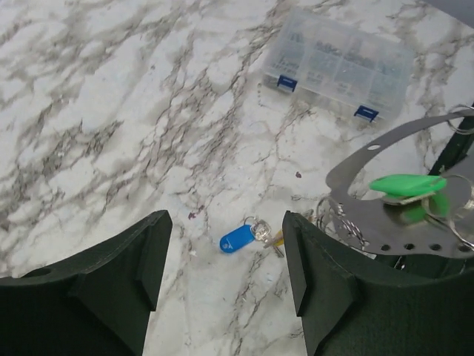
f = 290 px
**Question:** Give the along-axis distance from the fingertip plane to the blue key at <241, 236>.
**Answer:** The blue key at <241, 236>: 3.7 in.

